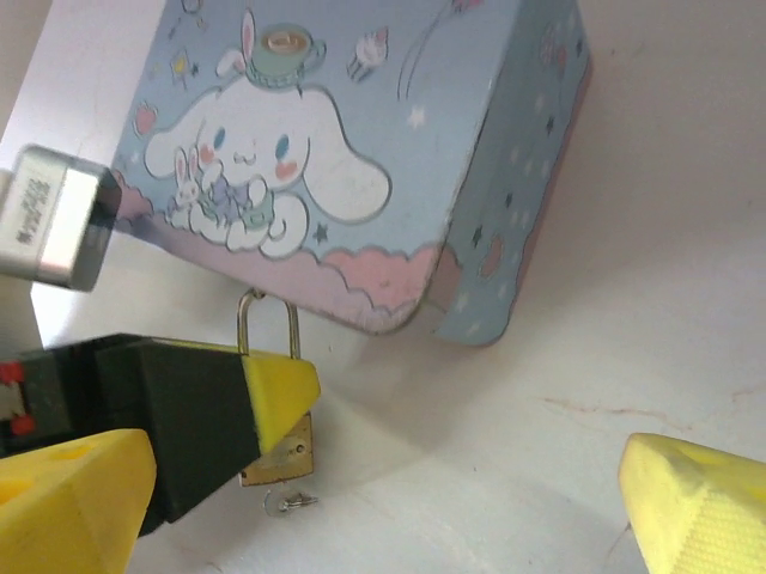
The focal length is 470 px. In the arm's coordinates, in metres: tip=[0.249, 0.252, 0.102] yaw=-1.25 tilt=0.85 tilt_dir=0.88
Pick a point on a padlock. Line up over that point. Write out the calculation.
Padlock: at (291, 459)
Spot straight below the gripper: (514, 429)
Error right in the image ≈ -0.085 m
Error up in the image ≈ -0.014 m
Image right, in the arm's axes = (cos(yaw), sin(yaw)) = (cos(-1.25), sin(-1.25)) = (0.315, -0.949)
Image up, in the arm's axes = (-sin(yaw), cos(yaw)) = (0.949, 0.315)
Move = error right × image right + error up × image up = -0.085 × (0.315, -0.949) + (-0.014) × (0.949, 0.315) = (-0.040, 0.076) m
Goal = tip + move = (0.249, 0.252) + (-0.040, 0.076) = (0.209, 0.328) m
Length of the move = √((-0.040)² + 0.076²) = 0.086 m
Lined up already (within 0.02 m)? 0.086 ≥ 0.02, so no
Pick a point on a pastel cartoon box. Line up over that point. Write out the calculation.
Pastel cartoon box: at (352, 156)
Spot straight below the gripper: (514, 429)
Error right in the image ≈ -0.021 m
Error up in the image ≈ 0.079 m
Image right, in the arm's axes = (cos(yaw), sin(yaw)) = (cos(-1.25), sin(-1.25)) = (0.315, -0.949)
Image up, in the arm's axes = (-sin(yaw), cos(yaw)) = (0.949, 0.315)
Move = error right × image right + error up × image up = -0.021 × (0.315, -0.949) + 0.079 × (0.949, 0.315) = (0.068, 0.045) m
Goal = tip + move = (0.249, 0.252) + (0.068, 0.045) = (0.317, 0.297) m
Length of the move = √(0.068² + 0.045²) = 0.082 m
Lined up already (within 0.02 m)? 0.082 ≥ 0.02, so no
